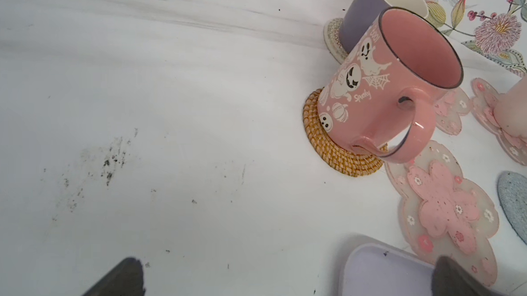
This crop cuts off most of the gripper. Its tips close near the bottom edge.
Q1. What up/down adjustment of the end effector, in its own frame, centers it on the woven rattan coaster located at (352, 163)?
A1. 10.4 cm down

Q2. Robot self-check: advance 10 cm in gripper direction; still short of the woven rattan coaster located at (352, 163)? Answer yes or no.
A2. yes

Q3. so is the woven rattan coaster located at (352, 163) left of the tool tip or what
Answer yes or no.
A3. no

